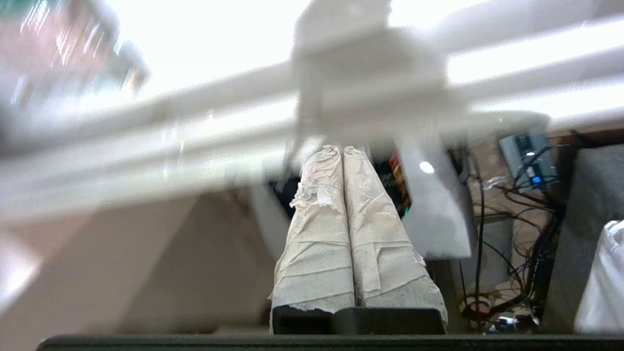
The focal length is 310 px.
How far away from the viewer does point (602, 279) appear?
0.624 m

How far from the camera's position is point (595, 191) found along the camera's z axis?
707mm

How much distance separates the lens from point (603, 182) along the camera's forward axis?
0.688 metres

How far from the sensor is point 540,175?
875mm

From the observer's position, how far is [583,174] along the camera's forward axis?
0.743 meters

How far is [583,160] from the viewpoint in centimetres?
74.6
